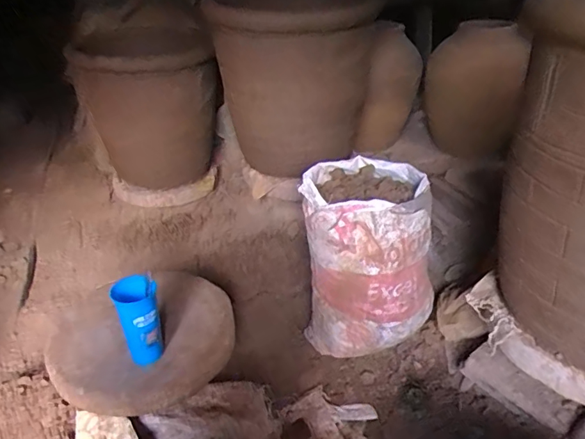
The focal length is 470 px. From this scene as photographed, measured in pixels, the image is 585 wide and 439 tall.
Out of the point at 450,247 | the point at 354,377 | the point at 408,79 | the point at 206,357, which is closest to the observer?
the point at 206,357

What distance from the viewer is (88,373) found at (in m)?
0.83

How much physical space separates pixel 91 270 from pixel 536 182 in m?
1.32

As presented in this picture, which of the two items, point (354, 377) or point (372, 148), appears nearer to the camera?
point (354, 377)

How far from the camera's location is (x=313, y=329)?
116.2 centimetres

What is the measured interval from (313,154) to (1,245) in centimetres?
105.5

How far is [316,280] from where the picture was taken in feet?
3.57

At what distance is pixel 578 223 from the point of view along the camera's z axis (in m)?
0.63

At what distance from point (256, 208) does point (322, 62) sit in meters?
0.60

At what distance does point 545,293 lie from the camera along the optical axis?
28.56 inches

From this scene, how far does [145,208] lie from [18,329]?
0.55 metres

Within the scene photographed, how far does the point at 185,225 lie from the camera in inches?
63.81

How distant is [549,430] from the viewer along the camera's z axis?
85.2cm

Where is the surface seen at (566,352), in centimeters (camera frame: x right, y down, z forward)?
(42.2, 20.5, 72.2)

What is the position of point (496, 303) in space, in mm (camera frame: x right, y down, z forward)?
(383, 158, 877)

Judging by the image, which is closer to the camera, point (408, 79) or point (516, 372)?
point (516, 372)

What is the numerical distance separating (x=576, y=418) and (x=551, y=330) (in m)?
0.23

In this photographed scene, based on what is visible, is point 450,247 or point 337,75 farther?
point 450,247

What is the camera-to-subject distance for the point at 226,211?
1.65 metres

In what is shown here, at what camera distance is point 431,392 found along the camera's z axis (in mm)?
1009

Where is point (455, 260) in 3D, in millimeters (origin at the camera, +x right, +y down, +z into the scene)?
(460, 115, 1320)

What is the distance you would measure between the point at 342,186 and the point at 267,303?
0.42 meters

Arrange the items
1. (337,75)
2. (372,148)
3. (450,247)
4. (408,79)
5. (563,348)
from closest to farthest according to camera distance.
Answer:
1. (563,348)
2. (337,75)
3. (450,247)
4. (408,79)
5. (372,148)
